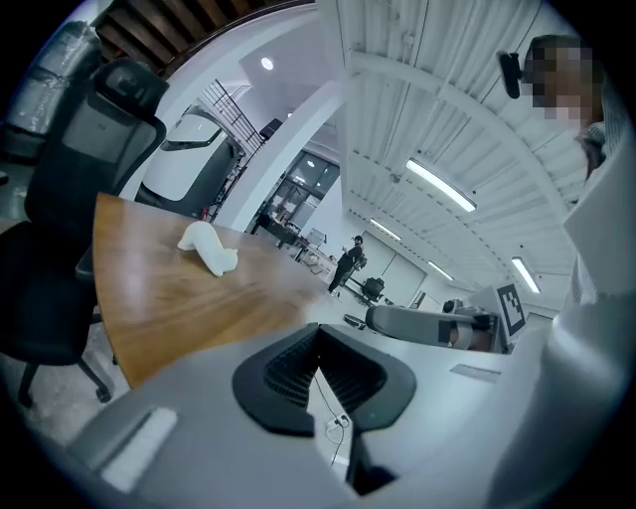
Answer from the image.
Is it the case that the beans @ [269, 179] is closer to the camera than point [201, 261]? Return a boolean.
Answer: No beans visible
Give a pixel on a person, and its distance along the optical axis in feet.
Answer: [349, 262], 11.6 ft
